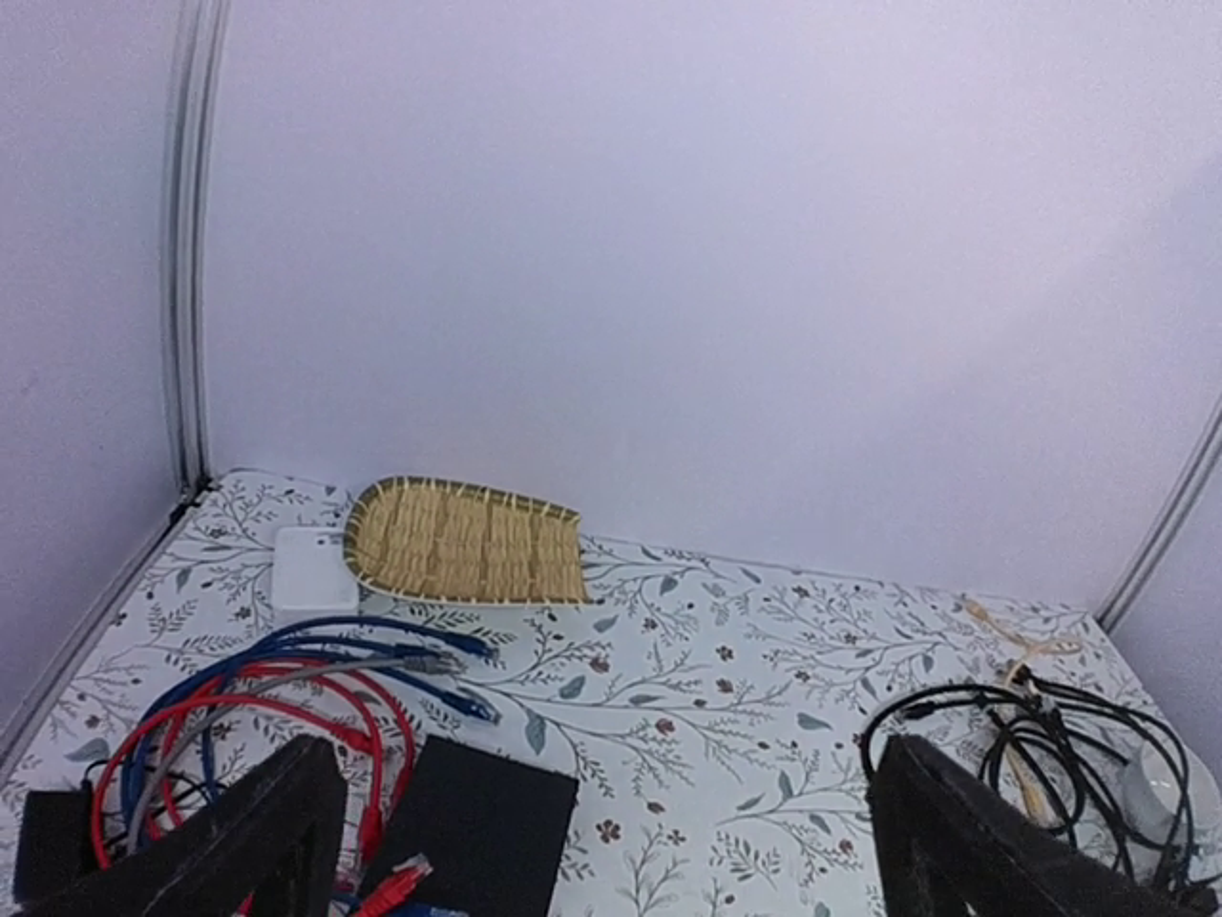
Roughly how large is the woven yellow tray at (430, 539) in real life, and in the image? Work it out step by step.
True size ≈ 20.8 cm
Opposite edges: (346, 530), (577, 553)
Apparent size = √((577 - 346)² + (553 - 530)²) = 232 px
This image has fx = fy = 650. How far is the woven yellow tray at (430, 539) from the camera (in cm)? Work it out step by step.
Depth = focal length × true size / apparent size = 650 × 20.8 / 232 = 58.3 cm
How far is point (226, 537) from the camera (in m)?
0.51
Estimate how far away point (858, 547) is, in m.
0.68
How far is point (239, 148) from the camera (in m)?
0.47
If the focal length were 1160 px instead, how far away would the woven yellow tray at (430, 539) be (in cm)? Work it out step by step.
Depth = focal length × true size / apparent size = 1160 × 20.8 / 232 = 104.0 cm
